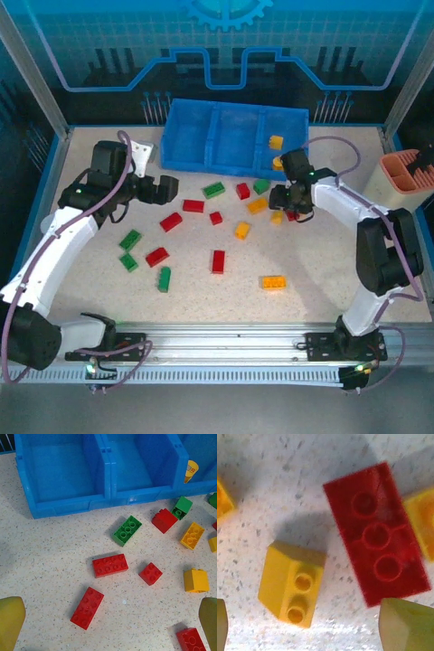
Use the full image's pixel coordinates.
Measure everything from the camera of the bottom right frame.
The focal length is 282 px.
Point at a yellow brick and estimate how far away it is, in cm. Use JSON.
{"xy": [289, 581], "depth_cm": 13.3}
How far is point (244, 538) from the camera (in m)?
0.165
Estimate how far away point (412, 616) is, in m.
0.075
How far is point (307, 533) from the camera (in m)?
0.159
